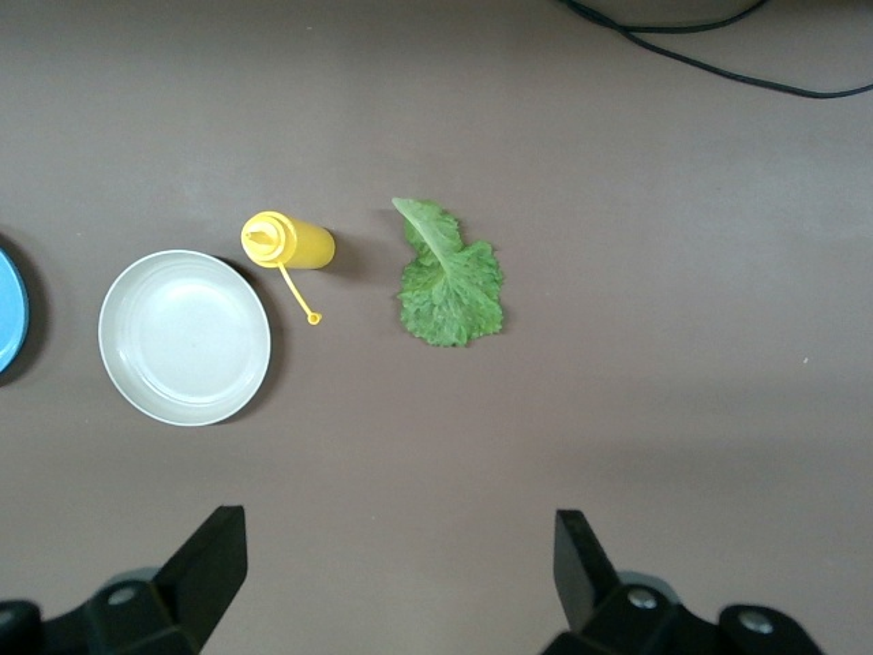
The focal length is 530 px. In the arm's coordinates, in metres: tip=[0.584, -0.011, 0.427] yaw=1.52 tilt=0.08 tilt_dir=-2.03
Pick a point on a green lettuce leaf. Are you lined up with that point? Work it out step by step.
Green lettuce leaf: at (450, 285)
Where the gripper would land: (456, 351)
Offset right in the picture ≈ -0.004 m
Offset up in the picture ≈ 0.072 m
Picture right, in the arm's axes = (cos(yaw), sin(yaw)) = (cos(1.52), sin(1.52)) = (0.051, 0.999)
Picture up, in the arm's axes = (-sin(yaw), cos(yaw)) = (-0.999, 0.051)
Move = offset right × picture right + offset up × picture up = -0.004 × (0.051, 0.999) + 0.072 × (-0.999, 0.051) = (-0.072, 0.000) m
Goal = tip + move = (0.584, -0.011) + (-0.072, 0.000) = (0.512, -0.011) m
Distance to move = √((-0.072)² + 0.000²) = 0.072 m
Lined up (within 0.02 m)? 0.072 ≥ 0.02, so no
